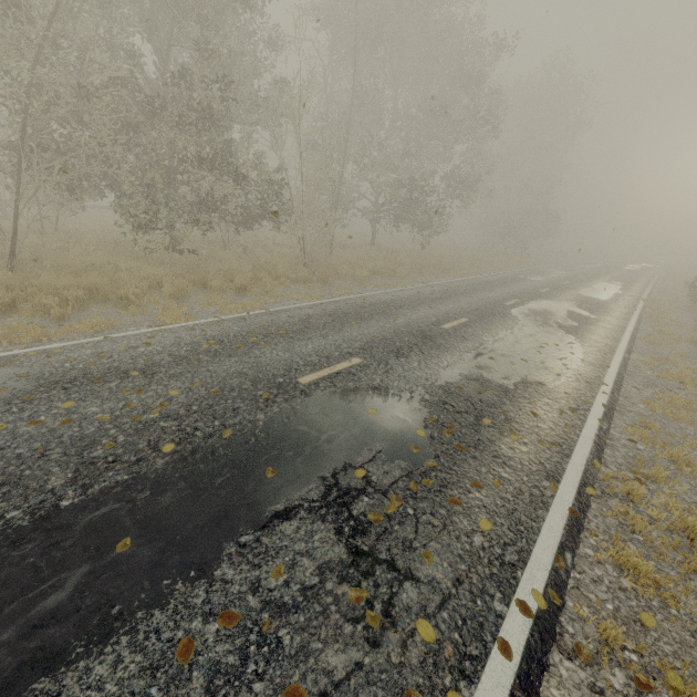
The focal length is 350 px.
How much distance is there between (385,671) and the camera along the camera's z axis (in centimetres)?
224

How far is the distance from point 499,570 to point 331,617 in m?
1.51

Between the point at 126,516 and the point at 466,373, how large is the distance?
5556 mm

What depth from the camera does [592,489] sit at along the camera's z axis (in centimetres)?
426

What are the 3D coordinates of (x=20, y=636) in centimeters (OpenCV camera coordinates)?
(-197, 173, 211)

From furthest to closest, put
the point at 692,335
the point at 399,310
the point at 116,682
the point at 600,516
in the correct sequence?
the point at 692,335 > the point at 399,310 > the point at 600,516 > the point at 116,682

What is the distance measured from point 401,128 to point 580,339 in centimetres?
1855

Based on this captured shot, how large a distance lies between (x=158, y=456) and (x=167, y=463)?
0.50ft

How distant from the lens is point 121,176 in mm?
11757

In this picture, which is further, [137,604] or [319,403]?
[319,403]

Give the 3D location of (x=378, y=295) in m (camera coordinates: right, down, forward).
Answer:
(1.03, -1.79, 12.14)

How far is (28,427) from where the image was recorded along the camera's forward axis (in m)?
3.81

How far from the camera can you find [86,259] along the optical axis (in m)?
11.2

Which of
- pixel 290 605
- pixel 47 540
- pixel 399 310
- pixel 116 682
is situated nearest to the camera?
pixel 116 682

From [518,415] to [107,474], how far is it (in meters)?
5.35

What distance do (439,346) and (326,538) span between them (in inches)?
216

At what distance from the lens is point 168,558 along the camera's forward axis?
2668 millimetres

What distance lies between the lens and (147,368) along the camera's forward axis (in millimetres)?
5360

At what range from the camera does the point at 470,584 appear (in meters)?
2.86

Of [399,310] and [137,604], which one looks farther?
[399,310]

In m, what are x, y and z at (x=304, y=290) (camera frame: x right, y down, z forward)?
(-1.55, -2.04, 12.44)

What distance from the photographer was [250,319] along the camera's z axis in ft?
27.2
